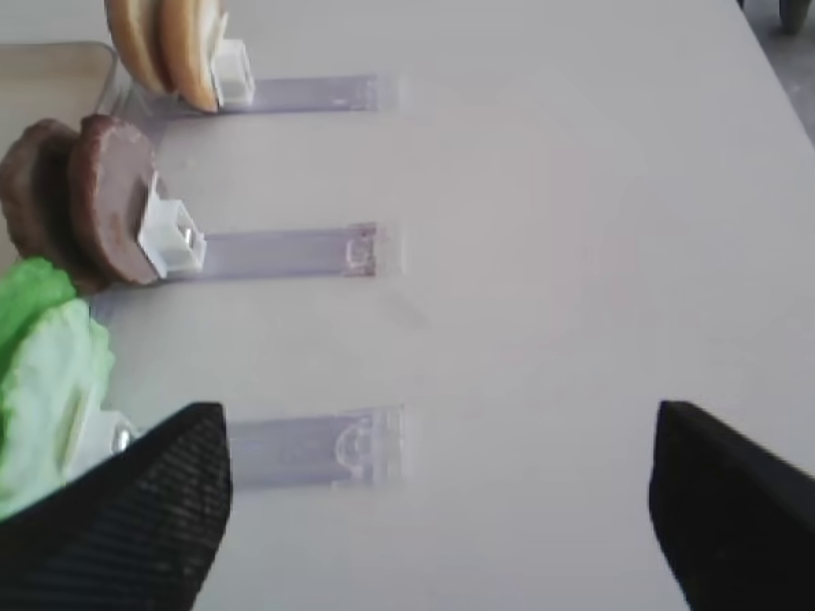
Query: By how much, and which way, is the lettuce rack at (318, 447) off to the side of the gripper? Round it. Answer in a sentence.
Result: The arm's lateral step to align the jaws with the lettuce rack at (318, 447) is 0.06m to the left.
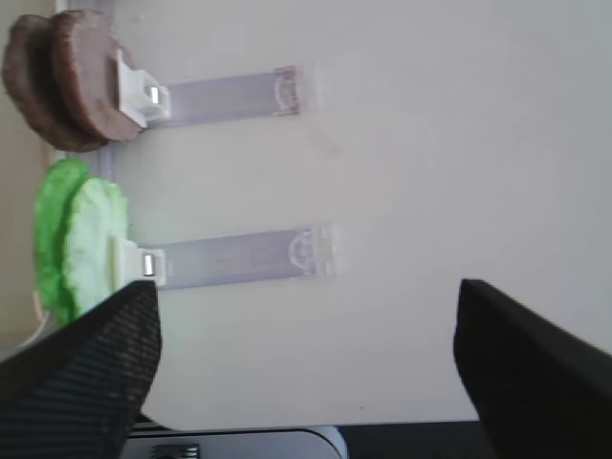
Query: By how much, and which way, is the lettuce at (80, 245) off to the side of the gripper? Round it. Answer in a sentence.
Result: The arm's lateral step to align the jaws with the lettuce at (80, 245) is 0.12m to the left.
